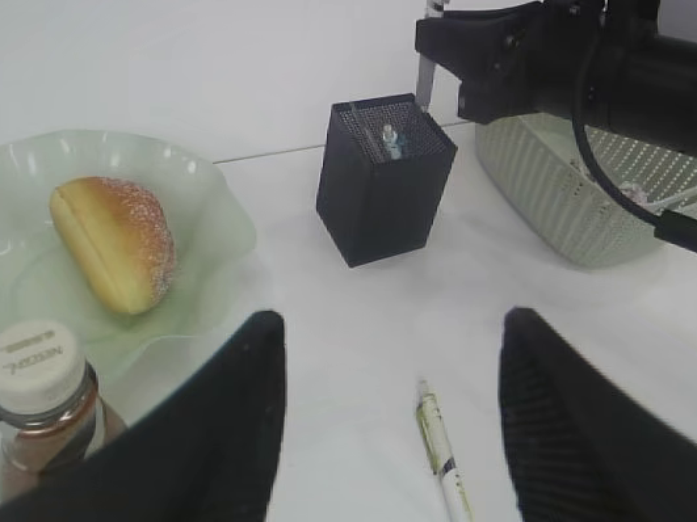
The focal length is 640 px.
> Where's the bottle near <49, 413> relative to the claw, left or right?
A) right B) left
B) left
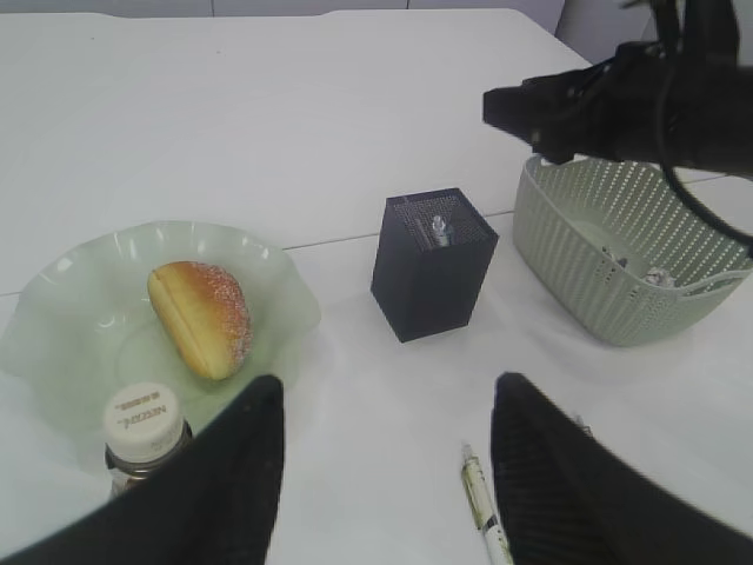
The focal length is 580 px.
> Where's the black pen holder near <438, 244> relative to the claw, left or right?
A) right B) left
A) right
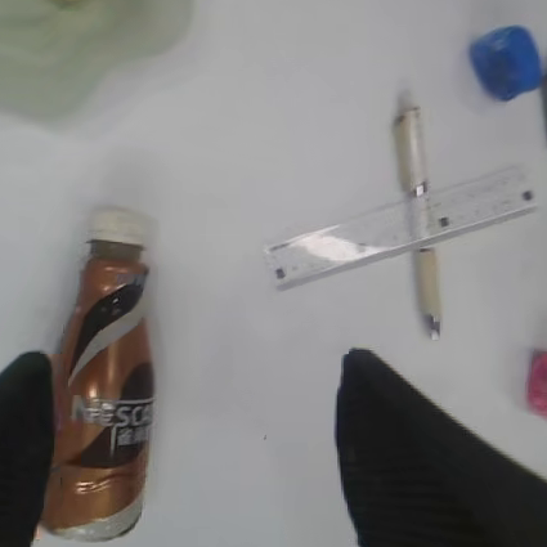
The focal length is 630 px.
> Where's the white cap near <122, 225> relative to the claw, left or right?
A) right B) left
B) left
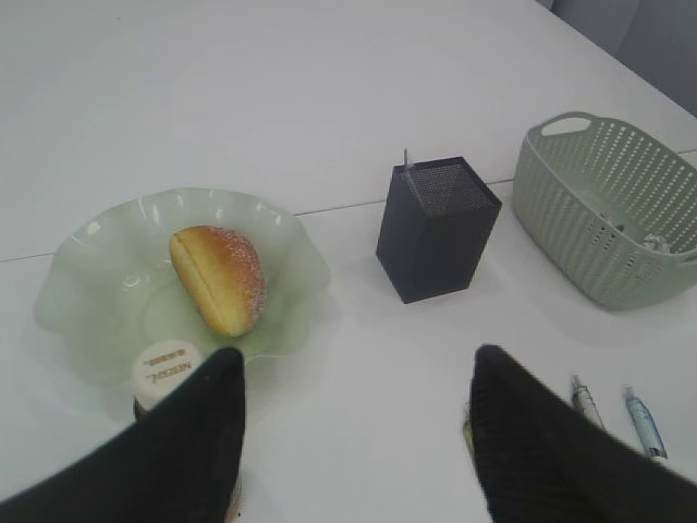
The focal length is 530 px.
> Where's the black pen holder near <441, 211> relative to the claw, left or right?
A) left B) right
B) right
